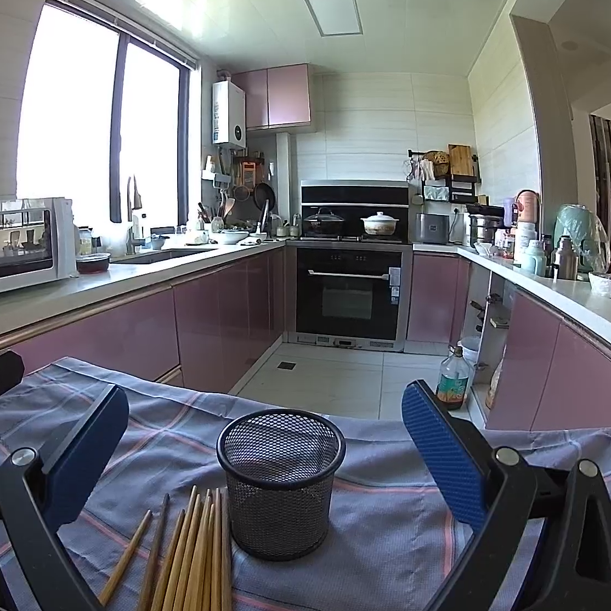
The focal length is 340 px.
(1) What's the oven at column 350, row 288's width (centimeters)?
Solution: The oven at column 350, row 288: about 82.9 cm.
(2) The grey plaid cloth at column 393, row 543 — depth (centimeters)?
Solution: It's roughly 20.2 cm from the lens.
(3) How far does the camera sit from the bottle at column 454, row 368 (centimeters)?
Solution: Looks like 149.9 cm.
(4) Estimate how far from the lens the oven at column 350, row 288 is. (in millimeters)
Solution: It's roughly 2334 mm from the lens.
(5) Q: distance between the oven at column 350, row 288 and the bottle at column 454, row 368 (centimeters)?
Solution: approx 100.1 cm
